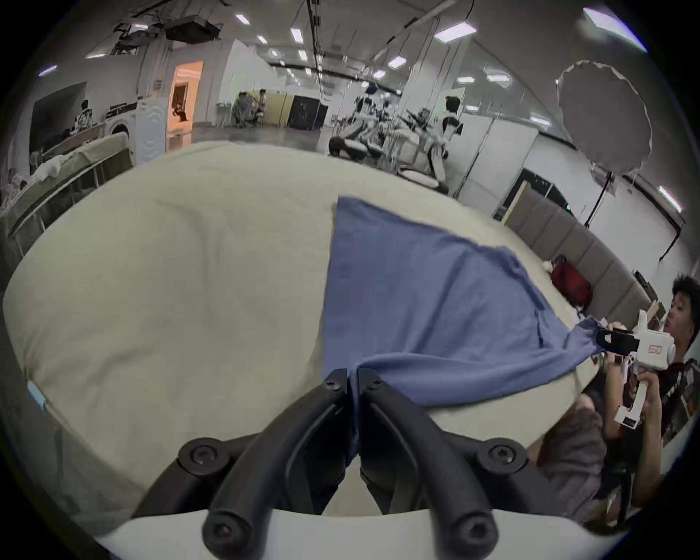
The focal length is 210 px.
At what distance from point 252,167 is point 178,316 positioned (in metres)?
0.521

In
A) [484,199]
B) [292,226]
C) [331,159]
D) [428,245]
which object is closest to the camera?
[292,226]

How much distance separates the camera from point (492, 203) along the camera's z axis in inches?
93.31

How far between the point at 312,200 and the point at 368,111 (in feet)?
11.748

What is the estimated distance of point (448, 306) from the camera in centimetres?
27.3

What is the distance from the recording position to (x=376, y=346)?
19.2cm

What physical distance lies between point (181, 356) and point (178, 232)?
19.5cm

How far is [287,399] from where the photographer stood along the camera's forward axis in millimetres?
134

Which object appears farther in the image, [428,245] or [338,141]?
[338,141]

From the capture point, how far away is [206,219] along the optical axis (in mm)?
263

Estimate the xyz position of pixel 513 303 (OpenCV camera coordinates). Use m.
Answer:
(0.330, 0.047, 0.333)

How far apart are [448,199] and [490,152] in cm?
263.8

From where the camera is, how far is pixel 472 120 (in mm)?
2606

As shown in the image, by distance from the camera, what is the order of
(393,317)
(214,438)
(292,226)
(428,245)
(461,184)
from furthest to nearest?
(461,184), (428,245), (292,226), (393,317), (214,438)

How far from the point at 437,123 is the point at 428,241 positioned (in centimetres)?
261.9

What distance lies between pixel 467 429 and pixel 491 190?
3.308 m

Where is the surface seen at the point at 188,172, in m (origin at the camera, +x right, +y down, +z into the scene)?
(-0.427, -0.286, 0.389)

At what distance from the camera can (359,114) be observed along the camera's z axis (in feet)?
9.185

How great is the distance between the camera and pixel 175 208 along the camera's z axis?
26.3 cm

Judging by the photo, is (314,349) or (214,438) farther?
(314,349)

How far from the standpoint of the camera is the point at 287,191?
16.41 inches

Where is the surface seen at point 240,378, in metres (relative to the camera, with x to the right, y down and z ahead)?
(-0.084, 0.075, 0.133)
